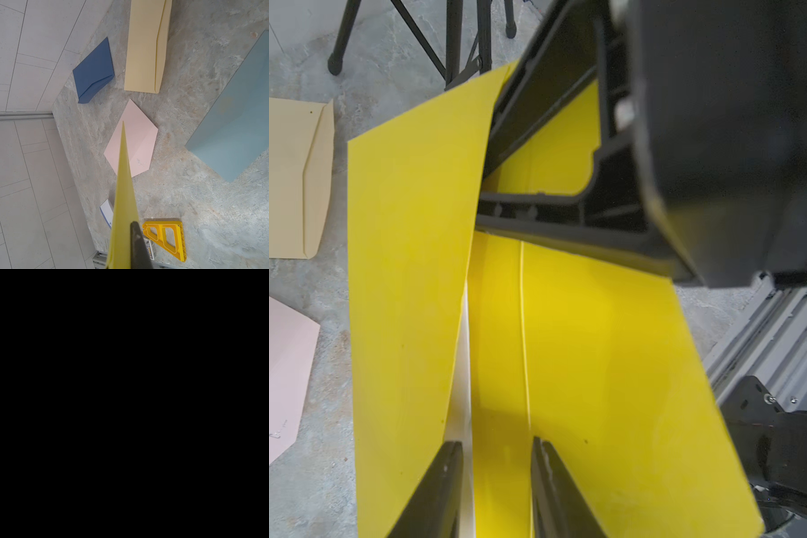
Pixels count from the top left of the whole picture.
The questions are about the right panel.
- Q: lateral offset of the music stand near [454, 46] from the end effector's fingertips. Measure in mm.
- left: 53 millimetres
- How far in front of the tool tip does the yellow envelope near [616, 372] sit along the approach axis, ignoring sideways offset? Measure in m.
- about 0.007 metres
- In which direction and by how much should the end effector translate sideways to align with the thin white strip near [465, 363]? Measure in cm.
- left: 1.2 centimetres
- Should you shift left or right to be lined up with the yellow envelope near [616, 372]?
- right
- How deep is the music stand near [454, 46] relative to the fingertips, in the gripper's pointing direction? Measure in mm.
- about 392 millimetres
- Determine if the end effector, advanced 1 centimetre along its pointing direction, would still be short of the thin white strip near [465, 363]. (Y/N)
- Y
